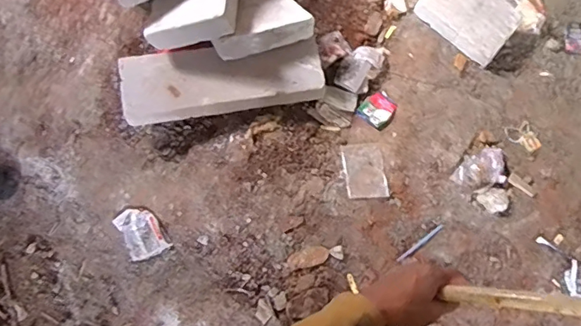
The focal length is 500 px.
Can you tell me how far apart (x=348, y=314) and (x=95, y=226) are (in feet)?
3.717

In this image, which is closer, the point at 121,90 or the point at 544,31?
the point at 121,90

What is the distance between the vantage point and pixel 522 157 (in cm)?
146.3

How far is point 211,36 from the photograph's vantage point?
4.556 ft

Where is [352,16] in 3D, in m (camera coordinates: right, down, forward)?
(0.206, -0.491, 1.660)

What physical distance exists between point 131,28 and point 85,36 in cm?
17.5

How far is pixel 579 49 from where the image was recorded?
1558 mm

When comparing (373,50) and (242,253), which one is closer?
(242,253)

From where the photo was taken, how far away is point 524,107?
1523mm

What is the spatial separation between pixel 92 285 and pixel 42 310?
0.513ft

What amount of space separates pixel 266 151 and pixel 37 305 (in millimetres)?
781

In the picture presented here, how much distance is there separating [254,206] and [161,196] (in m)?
0.274

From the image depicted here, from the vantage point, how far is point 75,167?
58.43 inches

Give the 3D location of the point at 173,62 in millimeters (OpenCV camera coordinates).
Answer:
(-341, -293, 1454)

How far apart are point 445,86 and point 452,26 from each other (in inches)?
7.49

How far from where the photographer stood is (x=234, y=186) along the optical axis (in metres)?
1.430

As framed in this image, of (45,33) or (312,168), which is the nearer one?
(312,168)

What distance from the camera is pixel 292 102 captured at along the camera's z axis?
152.8 cm

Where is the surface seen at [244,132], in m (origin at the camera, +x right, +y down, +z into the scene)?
(-0.135, -0.091, 1.468)

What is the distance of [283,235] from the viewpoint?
141.1 cm

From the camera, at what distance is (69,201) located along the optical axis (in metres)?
1.482
